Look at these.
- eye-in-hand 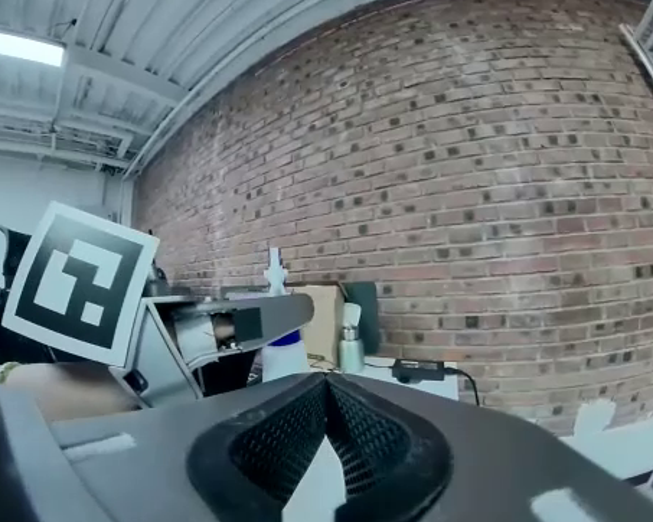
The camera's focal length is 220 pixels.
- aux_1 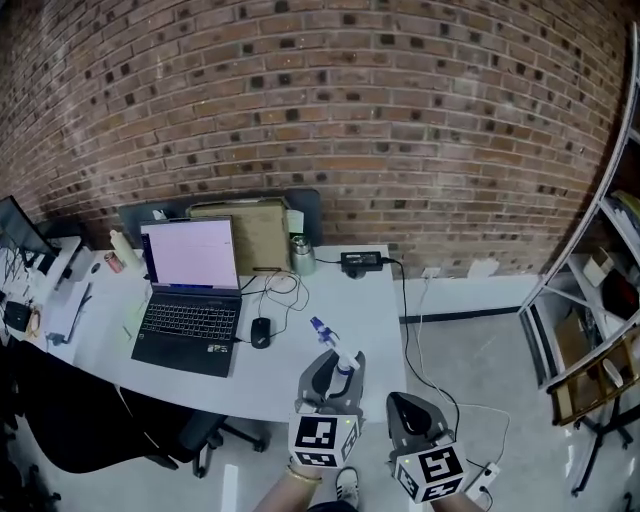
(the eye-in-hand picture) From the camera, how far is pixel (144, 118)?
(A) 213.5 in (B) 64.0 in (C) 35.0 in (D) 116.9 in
(B)
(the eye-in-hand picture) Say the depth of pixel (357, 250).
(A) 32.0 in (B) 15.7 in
(A)
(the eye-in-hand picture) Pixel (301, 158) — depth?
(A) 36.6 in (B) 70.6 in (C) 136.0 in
(A)
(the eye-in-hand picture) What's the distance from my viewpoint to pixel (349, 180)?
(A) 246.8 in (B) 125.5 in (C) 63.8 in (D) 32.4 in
(D)
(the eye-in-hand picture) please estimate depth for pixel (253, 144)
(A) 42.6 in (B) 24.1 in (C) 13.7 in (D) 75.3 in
(A)
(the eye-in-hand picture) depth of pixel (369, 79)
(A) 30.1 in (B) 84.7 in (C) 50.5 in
(A)
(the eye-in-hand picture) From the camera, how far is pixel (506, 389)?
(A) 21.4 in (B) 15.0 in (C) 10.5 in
(A)
